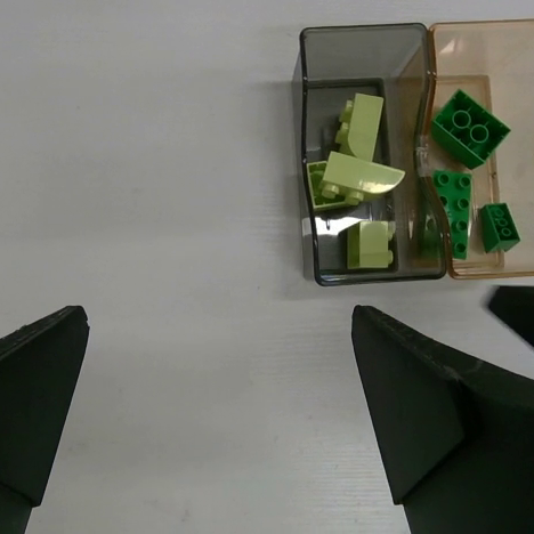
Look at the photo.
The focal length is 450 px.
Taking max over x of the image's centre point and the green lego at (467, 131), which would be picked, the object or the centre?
the object

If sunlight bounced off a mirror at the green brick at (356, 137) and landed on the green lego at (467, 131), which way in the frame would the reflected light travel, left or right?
right

